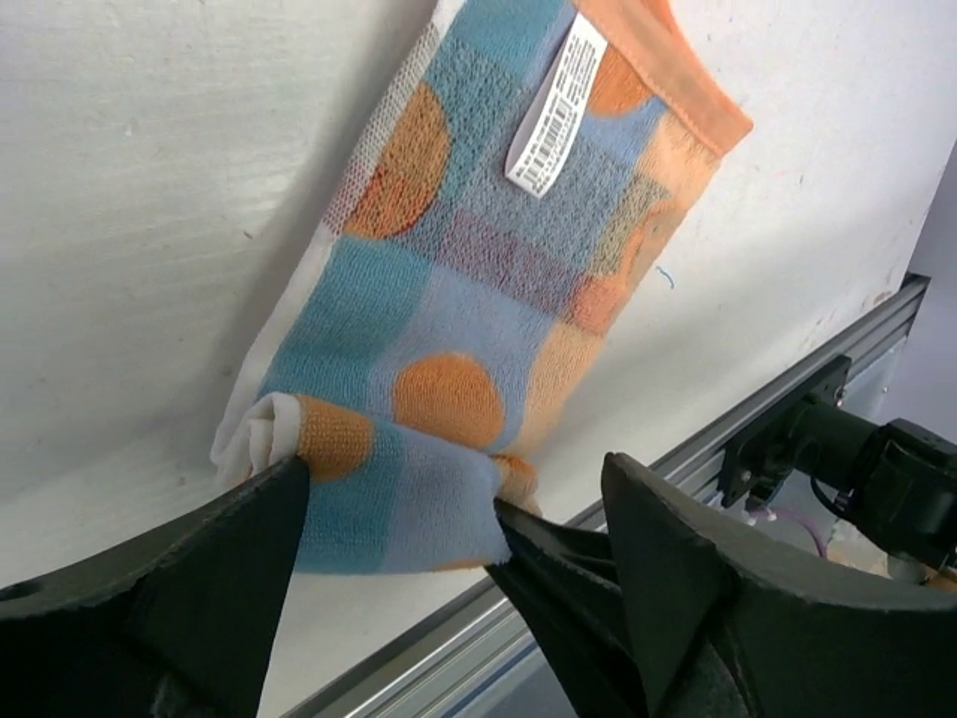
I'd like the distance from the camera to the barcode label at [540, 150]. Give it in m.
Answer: around 0.187 m
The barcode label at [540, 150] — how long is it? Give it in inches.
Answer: around 2.2 in
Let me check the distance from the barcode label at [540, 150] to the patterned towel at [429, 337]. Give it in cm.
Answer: around 7.0 cm
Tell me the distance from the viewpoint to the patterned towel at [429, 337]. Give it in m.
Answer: around 0.195 m
